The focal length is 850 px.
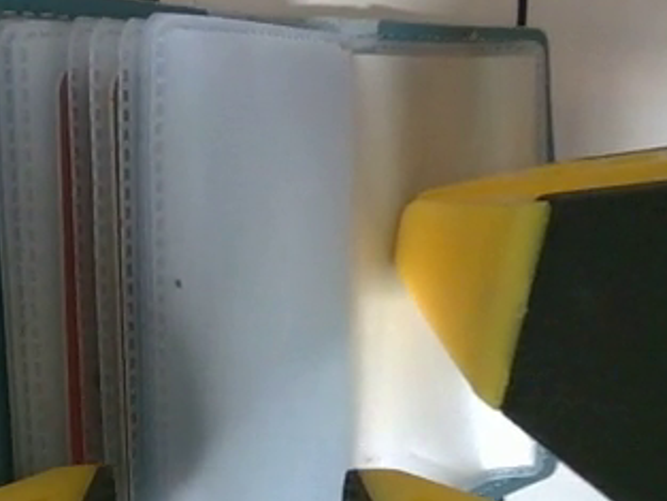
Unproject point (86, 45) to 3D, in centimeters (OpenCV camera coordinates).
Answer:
(-2.8, -2.4, 9.3)

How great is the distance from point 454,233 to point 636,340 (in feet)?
0.112

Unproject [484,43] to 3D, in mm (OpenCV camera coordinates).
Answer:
(32, -44, 182)

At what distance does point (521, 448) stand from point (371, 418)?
59 mm

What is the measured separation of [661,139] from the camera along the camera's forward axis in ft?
0.812

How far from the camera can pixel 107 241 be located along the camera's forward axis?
9.7 cm

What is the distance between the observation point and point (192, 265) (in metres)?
0.102

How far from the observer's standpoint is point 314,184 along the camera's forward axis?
0.129 m

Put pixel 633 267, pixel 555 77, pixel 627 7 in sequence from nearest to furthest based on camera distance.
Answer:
pixel 633 267, pixel 555 77, pixel 627 7

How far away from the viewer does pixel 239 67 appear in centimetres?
10.5

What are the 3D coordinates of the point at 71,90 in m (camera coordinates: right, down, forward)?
(-0.030, -0.018, 0.094)

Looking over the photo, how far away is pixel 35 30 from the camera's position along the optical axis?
9.3 cm

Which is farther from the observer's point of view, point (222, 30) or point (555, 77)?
point (555, 77)

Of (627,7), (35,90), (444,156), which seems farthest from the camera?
(627,7)

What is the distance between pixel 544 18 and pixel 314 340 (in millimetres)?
108

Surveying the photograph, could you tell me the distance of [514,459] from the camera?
0.211 m

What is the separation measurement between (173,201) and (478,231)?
2.44 inches

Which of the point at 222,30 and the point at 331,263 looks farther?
the point at 331,263

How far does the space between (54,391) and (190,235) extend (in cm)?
2.5

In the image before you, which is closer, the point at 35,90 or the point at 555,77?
the point at 35,90

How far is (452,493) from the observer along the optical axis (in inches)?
3.43

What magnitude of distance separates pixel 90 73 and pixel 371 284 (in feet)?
0.274

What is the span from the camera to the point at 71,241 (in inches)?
3.83
